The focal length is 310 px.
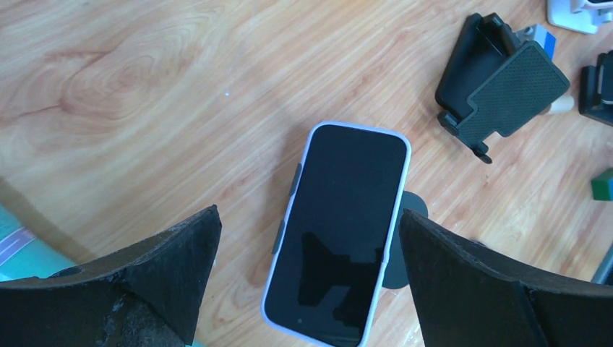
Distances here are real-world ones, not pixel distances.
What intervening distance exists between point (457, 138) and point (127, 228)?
0.959 feet

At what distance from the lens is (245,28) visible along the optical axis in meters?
0.238

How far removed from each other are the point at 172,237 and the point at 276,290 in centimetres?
13.0

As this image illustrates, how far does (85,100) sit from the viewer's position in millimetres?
197

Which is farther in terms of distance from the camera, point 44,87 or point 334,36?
point 334,36

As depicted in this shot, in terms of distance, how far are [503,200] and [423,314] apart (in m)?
0.316

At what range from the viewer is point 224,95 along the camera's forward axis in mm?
233

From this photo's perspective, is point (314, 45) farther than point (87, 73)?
Yes

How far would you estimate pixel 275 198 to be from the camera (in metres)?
0.251

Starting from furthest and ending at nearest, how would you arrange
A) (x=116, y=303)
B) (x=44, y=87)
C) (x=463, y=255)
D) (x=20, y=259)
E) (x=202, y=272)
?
(x=44, y=87) > (x=20, y=259) > (x=202, y=272) > (x=463, y=255) > (x=116, y=303)

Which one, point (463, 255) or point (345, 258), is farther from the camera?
point (345, 258)

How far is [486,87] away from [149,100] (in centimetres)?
27.2

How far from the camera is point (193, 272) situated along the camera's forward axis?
114 mm

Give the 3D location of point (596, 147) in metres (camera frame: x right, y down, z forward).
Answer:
(0.422, -0.043, 0.459)

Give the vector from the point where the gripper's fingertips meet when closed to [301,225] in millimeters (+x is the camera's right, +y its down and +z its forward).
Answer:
(-6, 17, 71)

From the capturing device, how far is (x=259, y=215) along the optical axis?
0.246 meters

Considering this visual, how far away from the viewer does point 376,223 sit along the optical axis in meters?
0.207

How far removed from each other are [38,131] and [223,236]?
0.132 m

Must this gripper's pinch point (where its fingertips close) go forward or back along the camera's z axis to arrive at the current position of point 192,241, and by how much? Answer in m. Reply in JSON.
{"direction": "back", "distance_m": 0.037}

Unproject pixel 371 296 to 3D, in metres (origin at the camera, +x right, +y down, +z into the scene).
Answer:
(0.037, 0.076, 0.198)

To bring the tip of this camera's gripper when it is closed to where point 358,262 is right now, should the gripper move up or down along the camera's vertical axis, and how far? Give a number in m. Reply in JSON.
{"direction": "down", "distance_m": 0.038}

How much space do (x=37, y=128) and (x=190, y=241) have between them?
15.4 centimetres

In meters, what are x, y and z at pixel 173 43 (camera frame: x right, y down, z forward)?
(-0.097, -0.093, 0.218)

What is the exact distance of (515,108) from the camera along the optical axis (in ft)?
0.936

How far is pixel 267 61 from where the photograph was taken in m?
0.246

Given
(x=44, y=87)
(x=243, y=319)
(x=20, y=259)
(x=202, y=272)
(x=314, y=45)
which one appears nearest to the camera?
(x=202, y=272)

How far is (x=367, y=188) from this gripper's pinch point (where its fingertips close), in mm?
76
